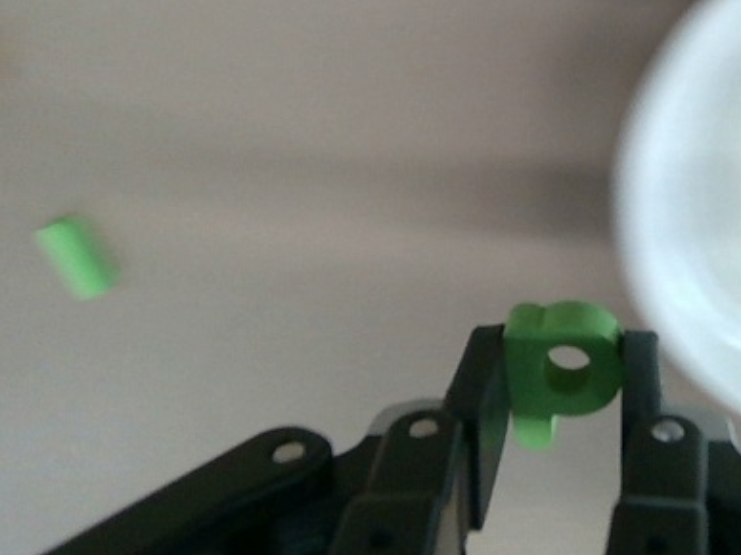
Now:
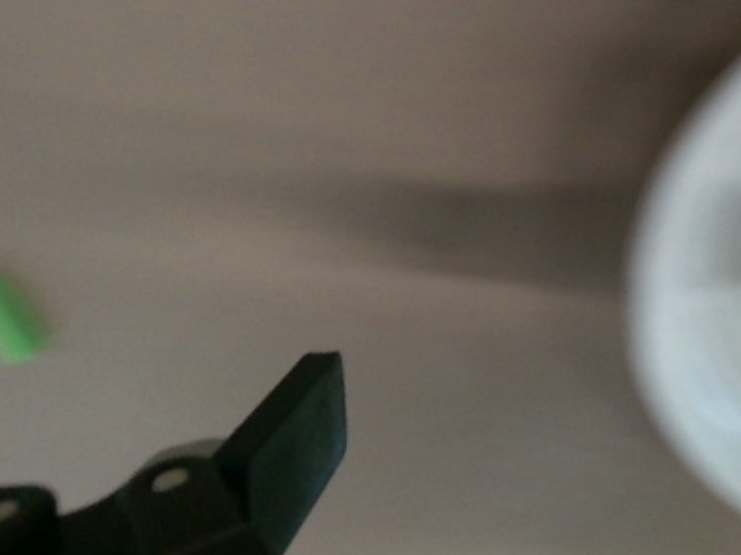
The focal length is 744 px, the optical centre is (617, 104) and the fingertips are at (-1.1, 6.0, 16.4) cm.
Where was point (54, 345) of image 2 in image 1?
[127, 282]
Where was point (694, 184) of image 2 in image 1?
[656, 161]
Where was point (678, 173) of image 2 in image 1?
[639, 151]
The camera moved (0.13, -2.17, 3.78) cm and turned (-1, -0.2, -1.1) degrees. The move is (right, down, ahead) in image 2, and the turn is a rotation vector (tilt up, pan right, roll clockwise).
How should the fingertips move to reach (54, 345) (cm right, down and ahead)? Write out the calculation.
Same point in image 1: (127, 282)
Lens distortion: small
Without the rotation = (127, 282) rotated by (1, 0.2, 1.1) degrees = (129, 259)
Disparity in y = 259 − 345 = -86 px
Pixels from centre = 259 − 104 = 155 px
Depth = (focal length × move down − pixels from centre × move ahead) ÷ disparity = (744 × (-2.17) − 155 × 3.78) ÷ (-86) = (-1614.48 − 585.9) ÷ (-86) = -2200.38 ÷ (-86) = 25.6 cm
Right of the camera ≈ -19.6 cm
Down from the camera ≈ 8.4 cm
Offset = (right, down, depth) − fingertips = (-19.6, 8.4, 25.6) − (-1.1, 6.0, 16.4) = (-18.5, 2.4, 9.2) cm
Between the fingers? no
